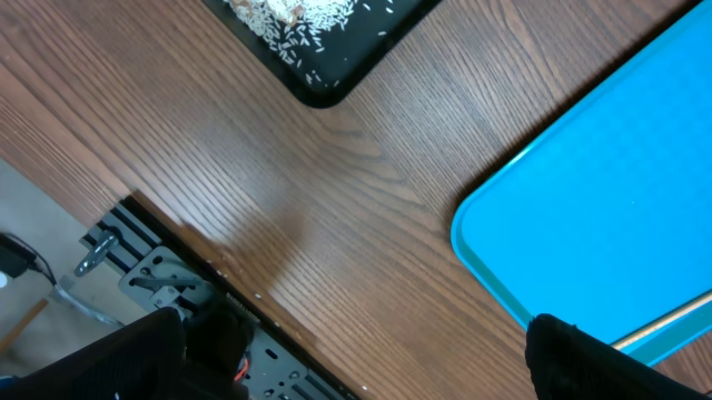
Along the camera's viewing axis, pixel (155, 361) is eighty-two millimetres out.
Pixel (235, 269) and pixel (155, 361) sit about three hundred millimetres from each other.
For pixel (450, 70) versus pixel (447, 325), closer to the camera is pixel (450, 70).
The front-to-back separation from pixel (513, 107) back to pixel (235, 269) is forty-nine millimetres.
